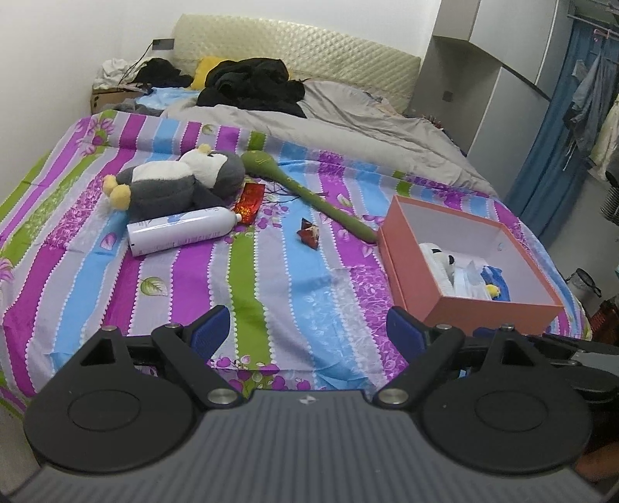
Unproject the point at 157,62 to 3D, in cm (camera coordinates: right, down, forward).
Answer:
(-100.6, -119.7, 144.9)

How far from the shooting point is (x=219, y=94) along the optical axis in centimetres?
103.5

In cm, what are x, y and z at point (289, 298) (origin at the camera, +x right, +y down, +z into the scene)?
(-3.2, 9.2, 47.4)

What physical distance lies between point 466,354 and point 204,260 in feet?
1.571

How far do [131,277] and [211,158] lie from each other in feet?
1.004

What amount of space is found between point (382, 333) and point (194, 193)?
450 mm

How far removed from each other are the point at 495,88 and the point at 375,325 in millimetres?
2106

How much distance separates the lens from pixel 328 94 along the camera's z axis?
1201 mm

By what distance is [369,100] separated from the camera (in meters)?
1.308

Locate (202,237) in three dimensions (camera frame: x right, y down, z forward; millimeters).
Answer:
(-203, -11, 526)

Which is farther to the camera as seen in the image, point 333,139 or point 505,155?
point 505,155

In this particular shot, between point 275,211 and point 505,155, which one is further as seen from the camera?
point 505,155

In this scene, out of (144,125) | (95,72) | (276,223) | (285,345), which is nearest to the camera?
(285,345)

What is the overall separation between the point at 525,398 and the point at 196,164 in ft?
2.073

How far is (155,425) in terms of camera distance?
45mm

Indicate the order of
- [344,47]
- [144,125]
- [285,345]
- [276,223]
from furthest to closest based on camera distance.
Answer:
1. [344,47]
2. [144,125]
3. [276,223]
4. [285,345]

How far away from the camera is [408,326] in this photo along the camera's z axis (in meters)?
0.114

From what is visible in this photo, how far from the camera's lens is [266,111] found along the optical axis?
1035 mm

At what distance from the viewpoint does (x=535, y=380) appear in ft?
0.173

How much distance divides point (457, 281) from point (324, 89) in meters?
1.056

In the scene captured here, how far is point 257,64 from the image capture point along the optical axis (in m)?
1.128

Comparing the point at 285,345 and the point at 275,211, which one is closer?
the point at 285,345

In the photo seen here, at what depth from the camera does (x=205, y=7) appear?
1.434 m
